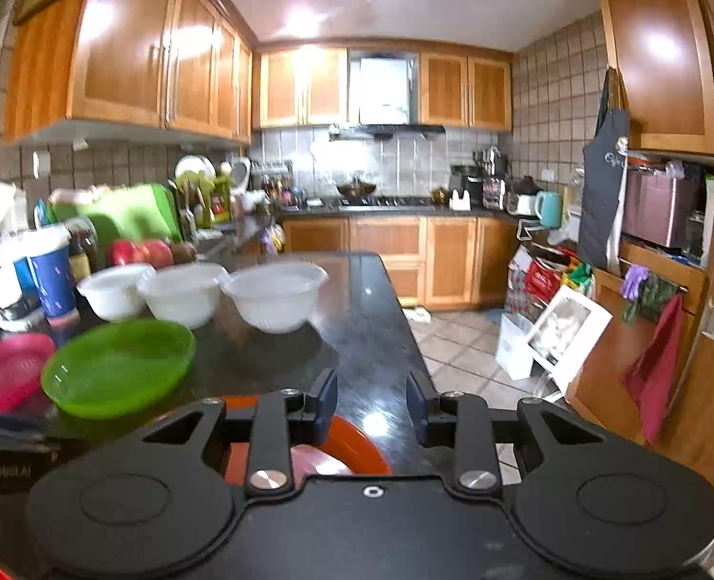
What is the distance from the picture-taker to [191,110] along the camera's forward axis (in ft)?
4.931

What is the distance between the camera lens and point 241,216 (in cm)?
254.6

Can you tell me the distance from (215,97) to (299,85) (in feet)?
3.416

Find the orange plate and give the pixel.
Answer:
(352,445)

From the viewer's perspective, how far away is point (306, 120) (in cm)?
271.3

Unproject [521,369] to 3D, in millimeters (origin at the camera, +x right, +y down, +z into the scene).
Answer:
(1006, 494, 1995)

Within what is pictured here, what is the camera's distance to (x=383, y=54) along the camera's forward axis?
256.5 centimetres

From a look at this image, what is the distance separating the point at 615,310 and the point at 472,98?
224.1cm

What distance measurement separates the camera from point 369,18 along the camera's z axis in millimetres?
2070

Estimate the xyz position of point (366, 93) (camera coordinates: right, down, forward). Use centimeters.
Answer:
(6.0, -163.3, 265.8)

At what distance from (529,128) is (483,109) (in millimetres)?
447

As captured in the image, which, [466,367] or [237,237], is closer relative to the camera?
[237,237]

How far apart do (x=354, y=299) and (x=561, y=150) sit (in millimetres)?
2327

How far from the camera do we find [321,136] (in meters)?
3.059

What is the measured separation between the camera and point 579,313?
1353 millimetres

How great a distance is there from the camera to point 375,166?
3.188 meters

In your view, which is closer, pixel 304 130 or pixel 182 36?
pixel 182 36

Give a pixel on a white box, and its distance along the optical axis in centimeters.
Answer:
(568, 330), 137.2 centimeters

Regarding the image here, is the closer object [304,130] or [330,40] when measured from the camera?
[330,40]
